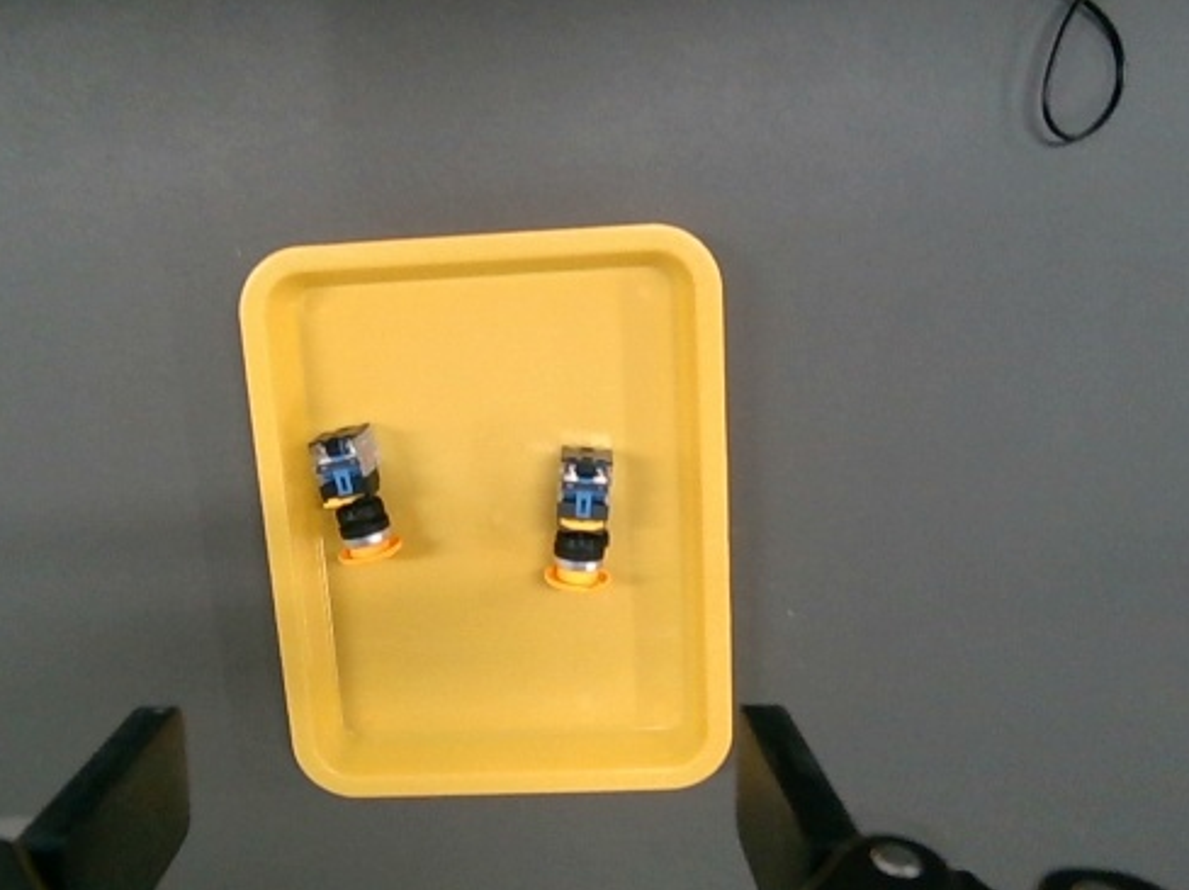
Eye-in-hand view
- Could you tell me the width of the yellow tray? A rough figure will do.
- The yellow tray is approximately 0.26 metres in width.
